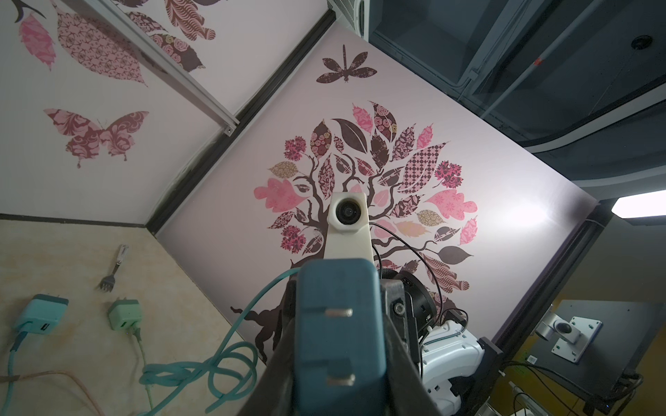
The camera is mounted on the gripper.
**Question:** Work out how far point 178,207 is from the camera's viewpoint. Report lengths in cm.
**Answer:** 81.0 cm

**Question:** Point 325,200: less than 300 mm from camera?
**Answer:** no

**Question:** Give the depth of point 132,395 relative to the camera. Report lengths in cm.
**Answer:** 36.9 cm

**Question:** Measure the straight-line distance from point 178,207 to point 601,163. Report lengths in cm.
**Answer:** 324.8 cm

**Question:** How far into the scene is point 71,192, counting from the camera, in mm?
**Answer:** 556 mm

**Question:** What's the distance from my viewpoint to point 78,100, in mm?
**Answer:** 478 mm

